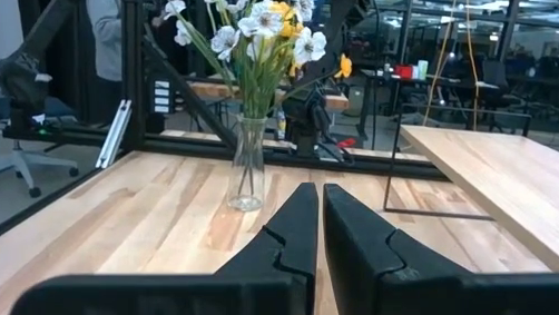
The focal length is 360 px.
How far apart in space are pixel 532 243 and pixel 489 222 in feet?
1.28

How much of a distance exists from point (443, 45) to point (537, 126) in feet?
4.82

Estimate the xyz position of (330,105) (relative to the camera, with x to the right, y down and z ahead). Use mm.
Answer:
(113, -117, 800)

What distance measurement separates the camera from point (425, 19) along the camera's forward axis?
436.0 centimetres

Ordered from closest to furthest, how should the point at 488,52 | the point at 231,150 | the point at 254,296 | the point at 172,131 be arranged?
the point at 254,296
the point at 231,150
the point at 172,131
the point at 488,52

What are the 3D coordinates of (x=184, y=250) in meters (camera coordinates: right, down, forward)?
(-0.115, 0.112, 0.449)

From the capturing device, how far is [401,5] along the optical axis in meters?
4.36

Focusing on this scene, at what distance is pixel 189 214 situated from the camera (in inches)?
21.04

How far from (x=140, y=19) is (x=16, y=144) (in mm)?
2497

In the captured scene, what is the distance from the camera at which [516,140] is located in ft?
1.68

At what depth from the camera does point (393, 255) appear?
64 mm

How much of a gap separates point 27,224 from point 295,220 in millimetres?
516

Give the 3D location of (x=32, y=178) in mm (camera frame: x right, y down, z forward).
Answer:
(-1521, 129, 2291)

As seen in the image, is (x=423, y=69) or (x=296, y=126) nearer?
(x=296, y=126)

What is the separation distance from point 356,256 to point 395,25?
15.982 feet

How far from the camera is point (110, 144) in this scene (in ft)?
2.28

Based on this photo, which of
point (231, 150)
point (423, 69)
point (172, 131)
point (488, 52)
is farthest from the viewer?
point (488, 52)

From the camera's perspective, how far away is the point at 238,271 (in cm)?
6.1

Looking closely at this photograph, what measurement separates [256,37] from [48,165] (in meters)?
2.74

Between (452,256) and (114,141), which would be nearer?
(452,256)

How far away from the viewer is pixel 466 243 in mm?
513

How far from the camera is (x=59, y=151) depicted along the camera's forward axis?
284.3cm

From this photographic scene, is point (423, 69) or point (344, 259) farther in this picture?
point (423, 69)
